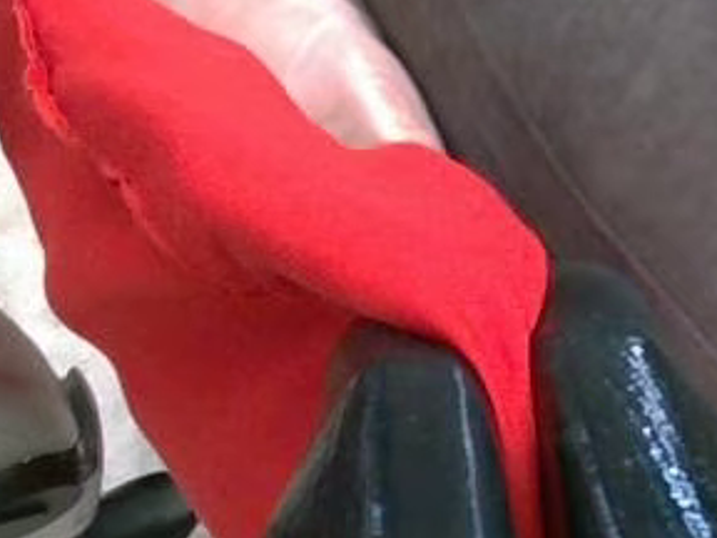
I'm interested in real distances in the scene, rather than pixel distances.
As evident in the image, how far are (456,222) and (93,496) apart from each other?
0.498 m

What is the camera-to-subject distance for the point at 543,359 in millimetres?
69

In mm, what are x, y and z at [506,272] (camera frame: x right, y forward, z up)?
(11, 77, 0)

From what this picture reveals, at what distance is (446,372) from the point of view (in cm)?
6.6

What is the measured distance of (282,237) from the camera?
8.4 cm

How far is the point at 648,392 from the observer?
0.213ft

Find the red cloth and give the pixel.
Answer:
(210, 237)

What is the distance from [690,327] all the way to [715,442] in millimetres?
414

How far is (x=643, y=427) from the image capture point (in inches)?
2.45

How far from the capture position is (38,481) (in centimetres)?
46.2

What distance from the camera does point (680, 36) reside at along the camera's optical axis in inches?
18.96

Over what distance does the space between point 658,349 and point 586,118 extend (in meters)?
0.456

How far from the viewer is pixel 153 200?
0.383 feet

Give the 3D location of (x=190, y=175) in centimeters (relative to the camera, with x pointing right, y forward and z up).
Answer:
(-1.7, 10.3, 0.9)
